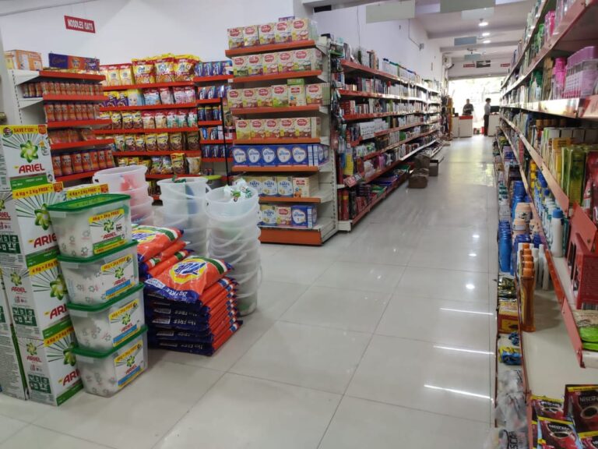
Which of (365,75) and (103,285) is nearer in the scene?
(103,285)

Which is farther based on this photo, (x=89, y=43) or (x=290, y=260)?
(x=89, y=43)

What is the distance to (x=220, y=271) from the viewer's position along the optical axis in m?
2.90

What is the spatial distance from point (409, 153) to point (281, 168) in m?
6.05

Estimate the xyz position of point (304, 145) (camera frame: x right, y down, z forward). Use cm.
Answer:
(6, -86, 473)

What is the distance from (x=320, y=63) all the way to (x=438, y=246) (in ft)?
7.84

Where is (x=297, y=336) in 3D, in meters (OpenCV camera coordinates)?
(-0.01, 0.76, 2.94)

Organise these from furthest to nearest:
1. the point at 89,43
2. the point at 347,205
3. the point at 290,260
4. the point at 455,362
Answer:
the point at 89,43 → the point at 347,205 → the point at 290,260 → the point at 455,362

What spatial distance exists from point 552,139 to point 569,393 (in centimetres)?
127

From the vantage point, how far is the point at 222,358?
2.71 m

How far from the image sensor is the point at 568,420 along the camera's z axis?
1.31m

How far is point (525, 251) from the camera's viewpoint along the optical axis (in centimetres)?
231

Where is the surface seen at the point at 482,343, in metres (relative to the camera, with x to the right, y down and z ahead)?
(1.15, 0.75, 2.73)

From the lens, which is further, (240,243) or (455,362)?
(240,243)

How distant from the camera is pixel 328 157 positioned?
5051mm

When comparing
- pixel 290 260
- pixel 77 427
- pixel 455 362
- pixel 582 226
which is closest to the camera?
pixel 582 226

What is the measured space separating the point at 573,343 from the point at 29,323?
94.2 inches

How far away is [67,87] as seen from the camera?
5.77 metres

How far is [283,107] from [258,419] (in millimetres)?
3475

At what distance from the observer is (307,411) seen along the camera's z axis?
2.18 metres

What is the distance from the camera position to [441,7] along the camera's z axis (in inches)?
276

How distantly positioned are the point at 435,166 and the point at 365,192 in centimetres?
434

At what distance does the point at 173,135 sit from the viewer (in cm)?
734
